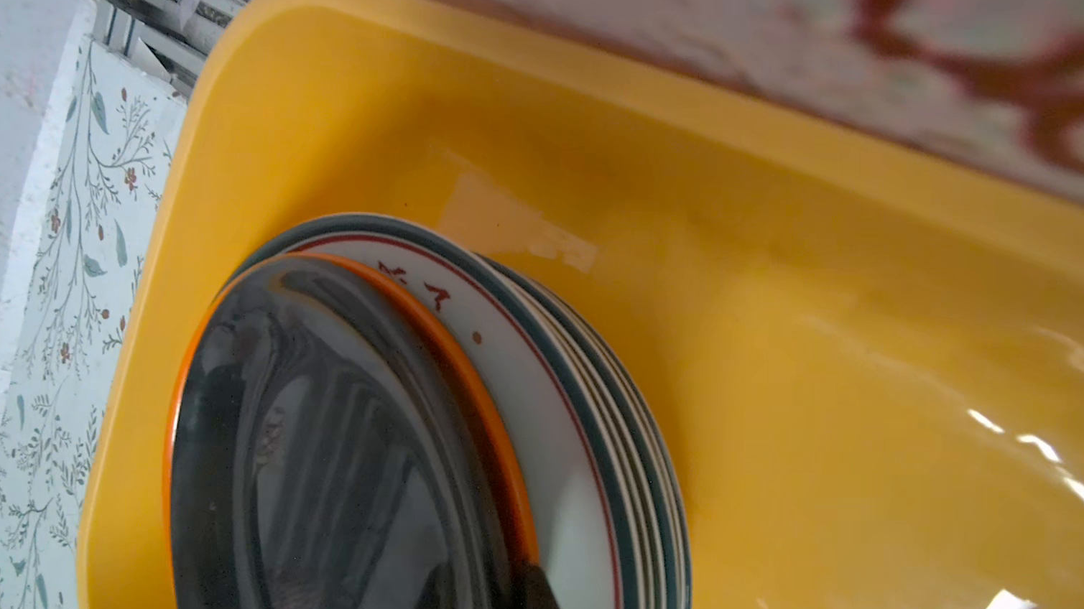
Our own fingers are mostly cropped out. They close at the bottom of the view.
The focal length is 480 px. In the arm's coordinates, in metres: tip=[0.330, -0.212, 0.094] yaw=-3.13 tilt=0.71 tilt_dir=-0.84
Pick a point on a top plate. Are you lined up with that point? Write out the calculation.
Top plate: pixel (326, 482)
Going straight down, the gripper lands at: (483, 594)
Gap right in the picture ≈ -0.045 m
Gap up in the picture ≈ 0.014 m
Picture right, in the arm's axes = (cos(yaw), sin(yaw)) = (cos(-3.13), sin(-3.13)) = (-1.000, -0.012)
Picture up, in the arm's axes = (-sin(yaw), cos(yaw)) = (0.012, -1.000)
Move = gap right × picture right + gap up × picture up = -0.045 × (-1.000, -0.012) + 0.014 × (0.012, -1.000) = (0.045, -0.013) m
New position = tip + move = (0.330, -0.212) + (0.045, -0.013) = (0.375, -0.225) m
Length of the move = √(0.045² + (-0.013)²) = 0.047 m
Lined up (within 0.02 m)? 0.047 ≥ 0.02, so no
